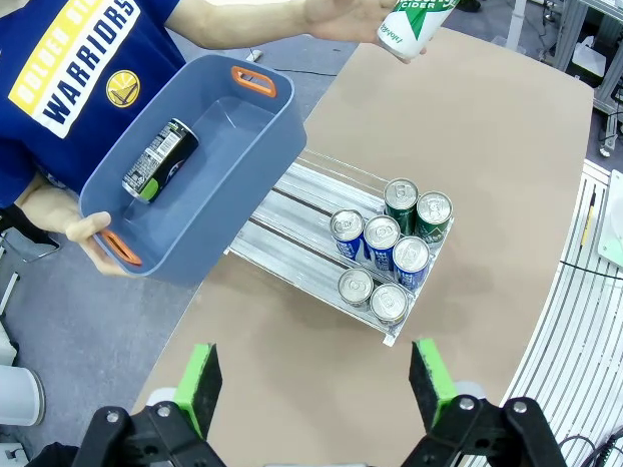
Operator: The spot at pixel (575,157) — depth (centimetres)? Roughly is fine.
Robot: about 60 cm
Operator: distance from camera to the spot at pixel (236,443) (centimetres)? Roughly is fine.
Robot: about 58 cm
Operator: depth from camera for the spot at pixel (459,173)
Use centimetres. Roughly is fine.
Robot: about 65 cm
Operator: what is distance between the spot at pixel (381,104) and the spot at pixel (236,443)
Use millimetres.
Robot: about 746 mm
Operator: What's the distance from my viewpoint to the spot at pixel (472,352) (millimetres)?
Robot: about 543 mm
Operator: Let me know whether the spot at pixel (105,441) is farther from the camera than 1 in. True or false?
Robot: true
